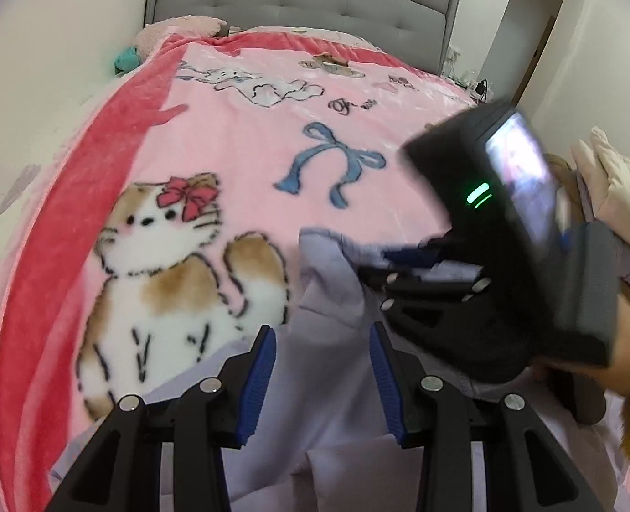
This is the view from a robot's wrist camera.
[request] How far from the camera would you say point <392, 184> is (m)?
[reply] It's roughly 0.342m from the lens.
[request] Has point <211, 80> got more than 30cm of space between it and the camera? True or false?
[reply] true
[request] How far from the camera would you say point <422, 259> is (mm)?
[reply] Maybe 161mm.
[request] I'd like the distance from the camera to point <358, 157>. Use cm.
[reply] Looks like 36.6cm.
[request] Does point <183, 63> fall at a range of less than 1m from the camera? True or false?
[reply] true
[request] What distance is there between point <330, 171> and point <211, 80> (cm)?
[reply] 41.5cm
